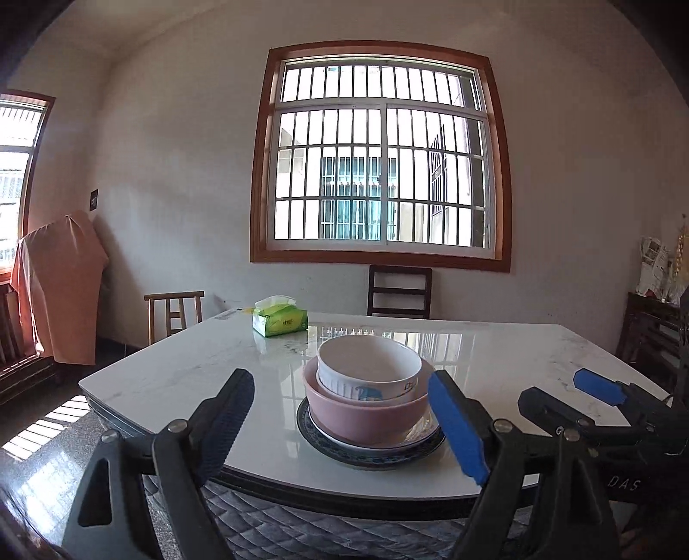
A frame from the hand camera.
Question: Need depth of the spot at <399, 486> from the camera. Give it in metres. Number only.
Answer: 0.22

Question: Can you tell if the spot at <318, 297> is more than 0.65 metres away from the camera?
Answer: yes

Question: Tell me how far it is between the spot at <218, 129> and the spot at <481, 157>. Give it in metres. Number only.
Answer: 1.75

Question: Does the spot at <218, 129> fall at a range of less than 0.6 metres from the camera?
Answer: no

